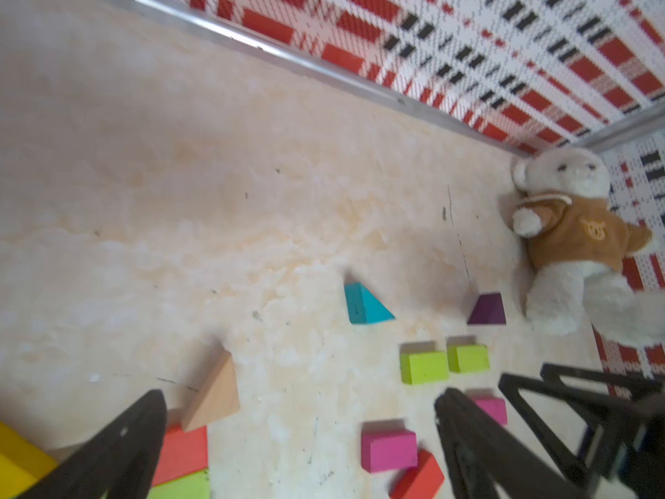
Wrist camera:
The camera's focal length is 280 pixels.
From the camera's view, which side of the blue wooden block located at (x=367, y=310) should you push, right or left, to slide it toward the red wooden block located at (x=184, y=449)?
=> right
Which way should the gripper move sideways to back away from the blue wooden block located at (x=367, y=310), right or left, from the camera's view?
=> left
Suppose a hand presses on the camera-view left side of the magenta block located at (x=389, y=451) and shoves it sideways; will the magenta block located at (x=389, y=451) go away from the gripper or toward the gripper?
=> away from the gripper
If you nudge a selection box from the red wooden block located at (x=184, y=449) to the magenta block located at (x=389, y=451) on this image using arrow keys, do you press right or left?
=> right
